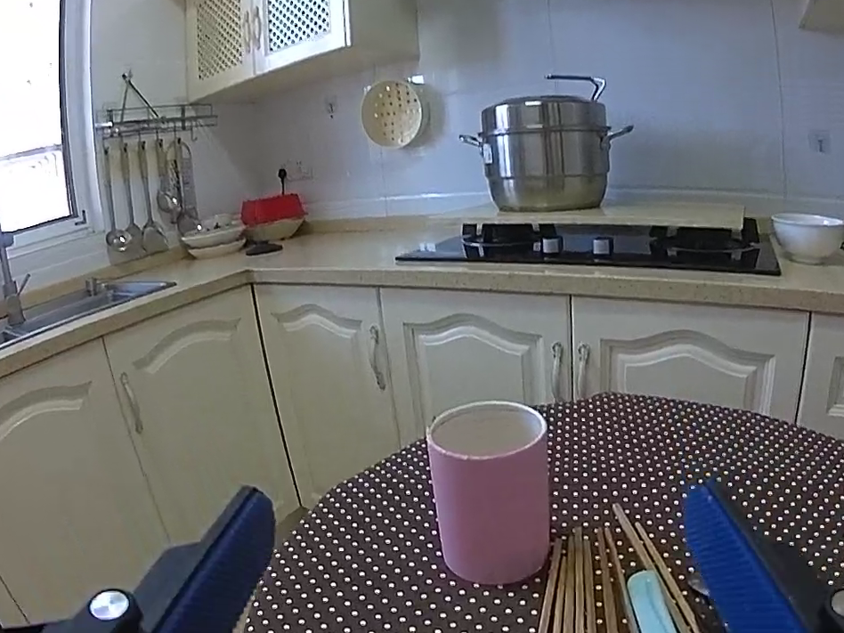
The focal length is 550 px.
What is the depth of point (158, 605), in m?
0.073
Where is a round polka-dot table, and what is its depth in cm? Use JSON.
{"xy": [784, 458], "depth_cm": 40.1}
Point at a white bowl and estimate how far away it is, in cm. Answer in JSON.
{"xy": [808, 235], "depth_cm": 80.8}
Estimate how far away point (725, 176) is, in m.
1.124
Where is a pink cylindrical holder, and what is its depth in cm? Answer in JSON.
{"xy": [490, 493], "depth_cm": 30.9}
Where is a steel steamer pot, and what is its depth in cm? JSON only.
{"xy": [548, 146], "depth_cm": 95.8}
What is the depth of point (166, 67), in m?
1.324
